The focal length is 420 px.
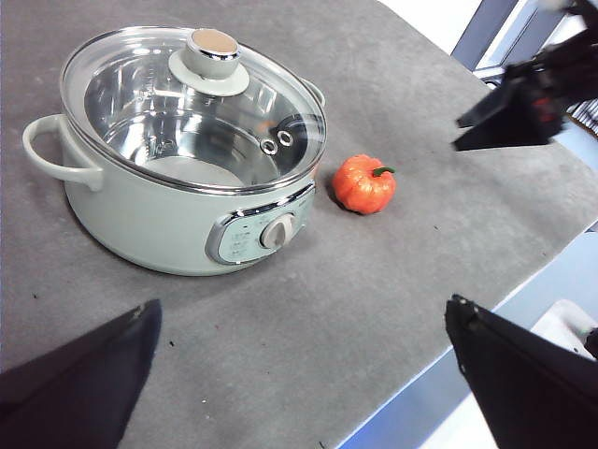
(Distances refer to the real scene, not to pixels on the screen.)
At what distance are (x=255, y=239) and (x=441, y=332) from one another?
0.811 ft

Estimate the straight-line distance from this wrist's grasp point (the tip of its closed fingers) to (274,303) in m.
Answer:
0.312

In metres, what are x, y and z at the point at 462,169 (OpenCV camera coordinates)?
(0.264, -0.094, 0.721)

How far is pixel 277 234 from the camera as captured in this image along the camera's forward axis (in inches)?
15.30

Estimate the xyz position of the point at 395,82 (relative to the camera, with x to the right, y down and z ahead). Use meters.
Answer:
(0.182, -0.288, 0.861)

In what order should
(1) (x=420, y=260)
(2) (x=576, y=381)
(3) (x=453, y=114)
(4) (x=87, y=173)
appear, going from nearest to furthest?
(2) (x=576, y=381) → (4) (x=87, y=173) → (1) (x=420, y=260) → (3) (x=453, y=114)

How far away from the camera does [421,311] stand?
0.493m

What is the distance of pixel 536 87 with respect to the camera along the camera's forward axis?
0.428 m

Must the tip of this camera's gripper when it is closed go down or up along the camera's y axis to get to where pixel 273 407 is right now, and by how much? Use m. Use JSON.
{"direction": "down", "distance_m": 0.132}

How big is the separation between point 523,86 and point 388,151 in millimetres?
275

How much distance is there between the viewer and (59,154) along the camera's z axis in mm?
479

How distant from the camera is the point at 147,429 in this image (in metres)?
0.331

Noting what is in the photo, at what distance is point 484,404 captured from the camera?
0.112 meters

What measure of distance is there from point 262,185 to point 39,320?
22.0 cm

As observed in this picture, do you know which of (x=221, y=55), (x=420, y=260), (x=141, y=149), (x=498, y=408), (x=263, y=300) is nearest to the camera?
(x=498, y=408)

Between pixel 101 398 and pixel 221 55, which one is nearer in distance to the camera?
pixel 101 398

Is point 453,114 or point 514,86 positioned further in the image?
point 453,114

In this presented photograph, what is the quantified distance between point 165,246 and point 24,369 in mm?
288

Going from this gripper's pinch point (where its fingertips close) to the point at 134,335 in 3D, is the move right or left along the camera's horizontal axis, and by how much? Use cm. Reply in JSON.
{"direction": "left", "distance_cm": 4.4}

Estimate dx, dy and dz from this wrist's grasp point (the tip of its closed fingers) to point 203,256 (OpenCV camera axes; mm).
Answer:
(-92, 2, 247)

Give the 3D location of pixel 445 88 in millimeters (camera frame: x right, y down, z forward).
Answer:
(300, -294, 916)

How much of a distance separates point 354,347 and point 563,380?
0.364 meters

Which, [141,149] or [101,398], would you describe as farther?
[141,149]

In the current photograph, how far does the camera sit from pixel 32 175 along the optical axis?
0.451 m

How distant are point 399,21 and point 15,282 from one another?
105.4 centimetres

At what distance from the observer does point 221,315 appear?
1.351 ft

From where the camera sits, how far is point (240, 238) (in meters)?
0.368
